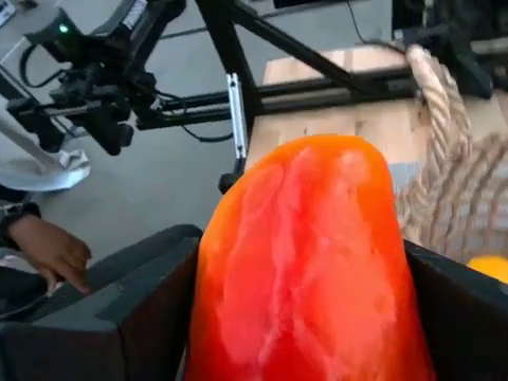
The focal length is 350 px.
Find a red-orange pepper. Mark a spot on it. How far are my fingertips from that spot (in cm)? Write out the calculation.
Where the fingertips would meet: at (300, 252), depth: about 10.9 cm
Red-orange pepper: at (306, 316), depth: about 7.0 cm
Ahead = object depth - fingertip depth = 7.0 - 10.9 = -3.9 cm
Right of the fingertips: about -0.2 cm
Down from the fingertips: about 0.7 cm
Straight-line distance = sqrt(ahead^2 + right^2 + down^2) = sqrt((-3.9)^2 + (-0.2)^2 + 0.7^2) = 4.0 cm
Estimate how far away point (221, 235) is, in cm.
8.6
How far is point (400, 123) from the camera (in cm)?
58.5
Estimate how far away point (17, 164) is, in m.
1.97
